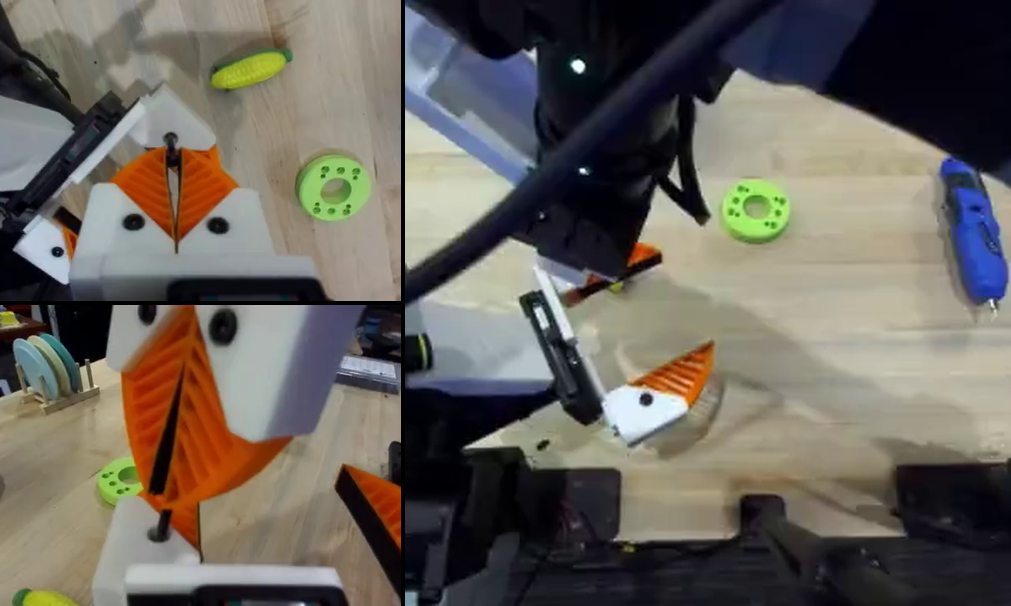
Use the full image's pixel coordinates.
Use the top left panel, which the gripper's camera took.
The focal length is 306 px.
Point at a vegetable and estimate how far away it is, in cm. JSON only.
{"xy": [250, 69], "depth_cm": 34.0}
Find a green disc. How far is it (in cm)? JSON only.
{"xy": [332, 185], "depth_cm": 40.8}
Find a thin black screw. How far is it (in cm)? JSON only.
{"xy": [170, 139], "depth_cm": 20.5}
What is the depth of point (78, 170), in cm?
20.3
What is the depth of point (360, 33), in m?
0.35
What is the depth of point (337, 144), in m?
0.39
